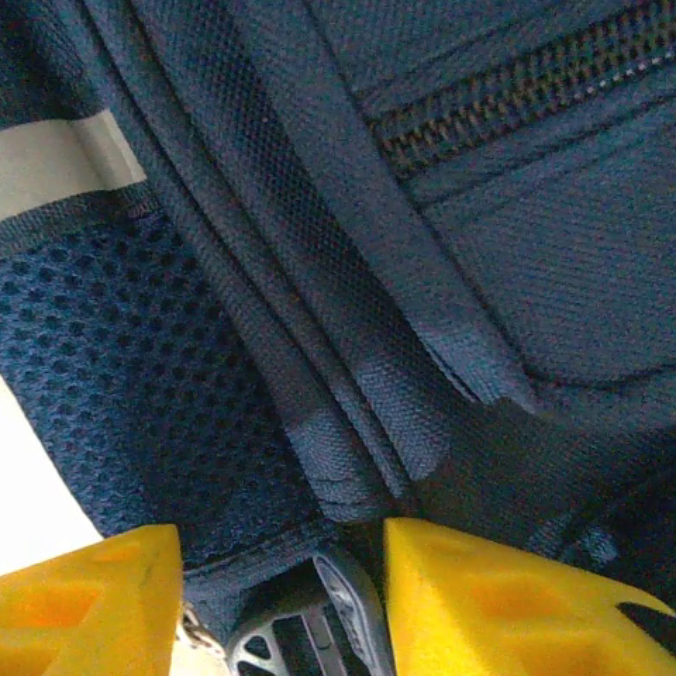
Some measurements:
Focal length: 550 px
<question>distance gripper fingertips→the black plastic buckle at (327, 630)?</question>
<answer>2.1 cm.</answer>
